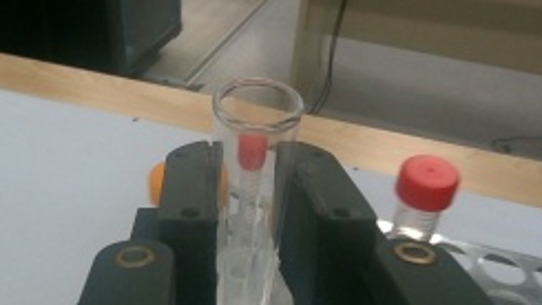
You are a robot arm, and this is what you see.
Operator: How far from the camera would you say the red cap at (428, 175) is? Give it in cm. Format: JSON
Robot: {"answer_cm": 17.5}
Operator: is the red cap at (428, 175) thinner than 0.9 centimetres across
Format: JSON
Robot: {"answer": false}
